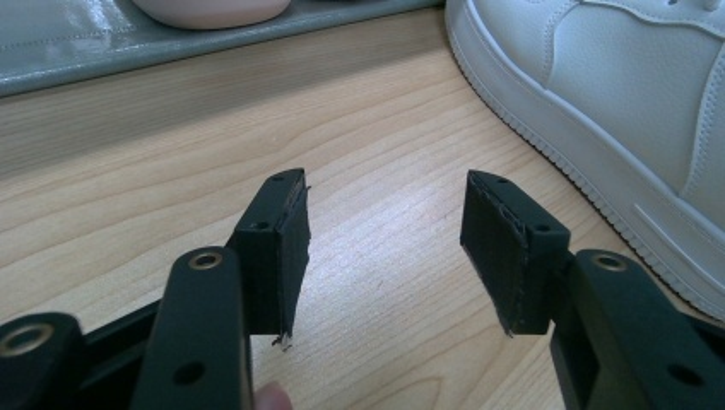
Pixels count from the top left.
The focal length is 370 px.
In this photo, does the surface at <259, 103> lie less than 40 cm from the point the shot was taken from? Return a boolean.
True
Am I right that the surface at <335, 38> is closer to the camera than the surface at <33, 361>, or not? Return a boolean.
False
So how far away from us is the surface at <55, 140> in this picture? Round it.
Roughly 16 cm.
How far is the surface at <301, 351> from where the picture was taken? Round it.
Roughly 13 cm.
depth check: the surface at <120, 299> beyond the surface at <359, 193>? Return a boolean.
False
